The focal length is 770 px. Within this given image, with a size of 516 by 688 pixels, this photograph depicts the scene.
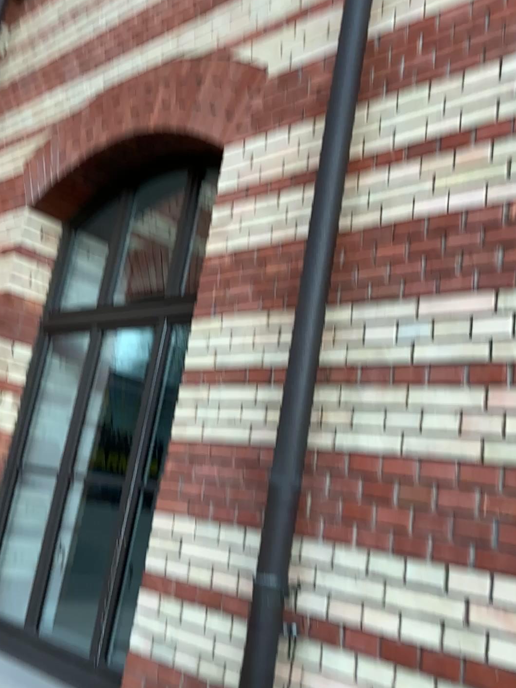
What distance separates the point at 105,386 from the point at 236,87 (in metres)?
1.73

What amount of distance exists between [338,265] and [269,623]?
3.89 ft

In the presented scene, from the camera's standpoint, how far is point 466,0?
2643mm

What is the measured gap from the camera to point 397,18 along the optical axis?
2.84 meters

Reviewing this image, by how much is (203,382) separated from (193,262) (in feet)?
3.06

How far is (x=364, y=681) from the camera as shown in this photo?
2155 mm

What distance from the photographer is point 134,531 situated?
3.40 metres

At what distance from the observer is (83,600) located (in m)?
4.22

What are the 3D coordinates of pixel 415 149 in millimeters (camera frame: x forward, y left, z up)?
(2612, -538, 665)

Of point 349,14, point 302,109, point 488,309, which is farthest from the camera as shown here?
point 302,109

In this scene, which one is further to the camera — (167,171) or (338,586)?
(167,171)

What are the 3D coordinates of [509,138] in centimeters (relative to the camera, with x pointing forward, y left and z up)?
(235, -78, 64)

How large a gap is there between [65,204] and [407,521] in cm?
310

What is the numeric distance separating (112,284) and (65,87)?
155 cm

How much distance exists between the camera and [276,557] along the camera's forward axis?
2.31 m

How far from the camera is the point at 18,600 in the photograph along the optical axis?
435cm

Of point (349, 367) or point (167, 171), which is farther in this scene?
point (167, 171)

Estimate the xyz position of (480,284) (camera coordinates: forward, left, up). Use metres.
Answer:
(2.28, -0.66, 0.18)

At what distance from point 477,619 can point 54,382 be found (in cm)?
328

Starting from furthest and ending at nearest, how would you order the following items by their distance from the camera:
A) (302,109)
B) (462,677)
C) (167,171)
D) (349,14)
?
(167,171) > (302,109) > (349,14) > (462,677)

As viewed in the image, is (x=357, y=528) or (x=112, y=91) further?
(x=112, y=91)

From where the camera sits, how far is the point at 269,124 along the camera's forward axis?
3250 millimetres

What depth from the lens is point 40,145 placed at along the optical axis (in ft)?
15.8
